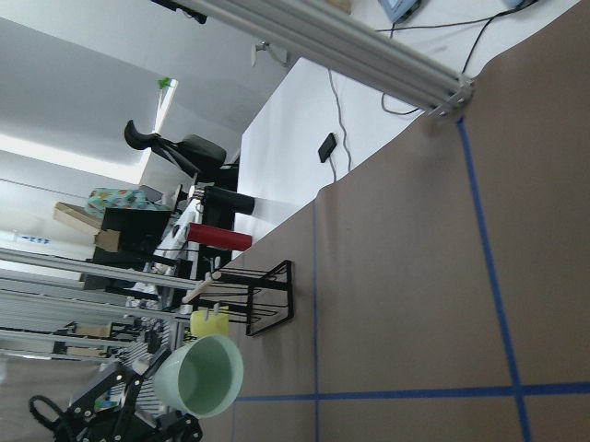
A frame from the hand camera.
estimated depth of the spot at <574, 259> - 41.7 cm.
distance from camera to the spot at <418, 23> - 93.5 cm.
the spot at <513, 98> vs the spot at <243, 246> nearer - The spot at <513, 98>.
the spot at <253, 235> distance from the spot at <574, 259> - 123.9 cm.
